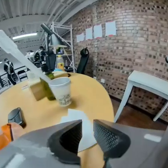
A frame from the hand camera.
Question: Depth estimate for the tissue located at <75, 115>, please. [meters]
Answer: About 0.175 m.

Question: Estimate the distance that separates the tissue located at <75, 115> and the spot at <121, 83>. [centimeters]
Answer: 120.1 cm or so.

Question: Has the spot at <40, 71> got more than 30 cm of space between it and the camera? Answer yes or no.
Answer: no

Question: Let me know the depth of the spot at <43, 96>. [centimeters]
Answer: Looks like 27.0 cm.

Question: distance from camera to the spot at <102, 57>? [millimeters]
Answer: 1238 mm.

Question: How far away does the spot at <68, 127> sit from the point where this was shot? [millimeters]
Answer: The depth is 75 mm.

